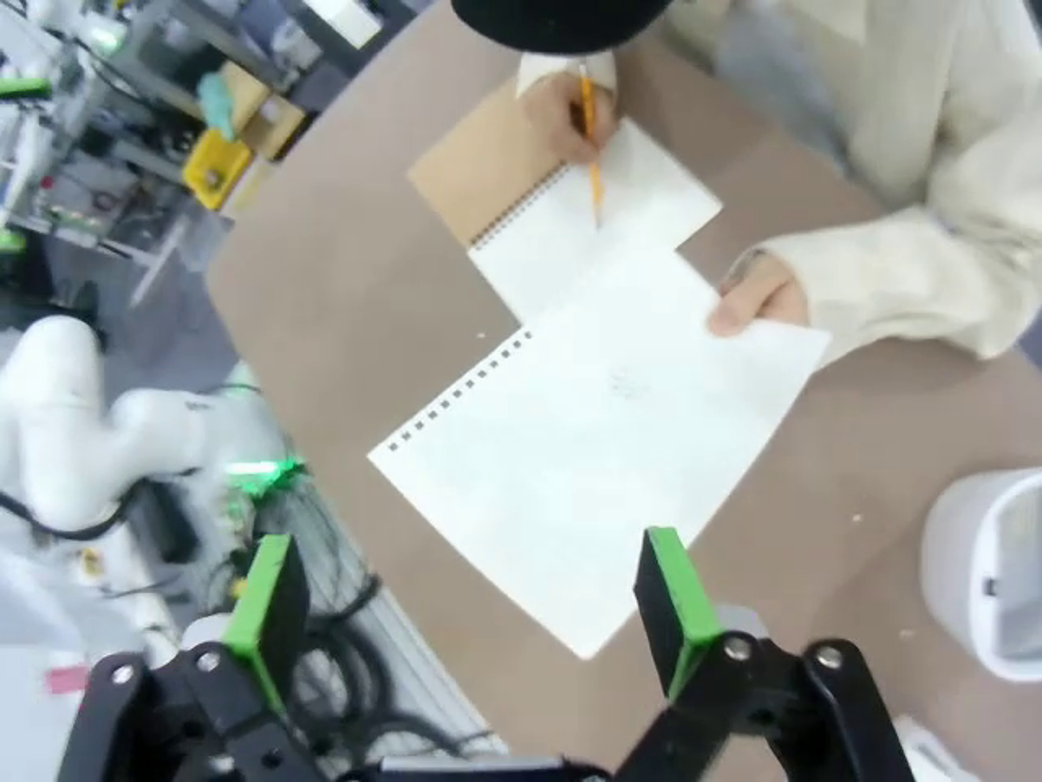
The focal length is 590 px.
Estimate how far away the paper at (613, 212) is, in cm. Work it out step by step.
Physical size ≈ 20.8 cm
Edges: (505, 301), (676, 162)
Apparent size = sqrt((676 - 505)^2 + (301 - 162)^2) = 220 px
Distance = focal length * physical size / apparent size = 590 * 20.8 / 220 = 55.8 cm
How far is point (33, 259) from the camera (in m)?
2.27
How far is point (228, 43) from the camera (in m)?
1.70
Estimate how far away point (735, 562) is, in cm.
44.9
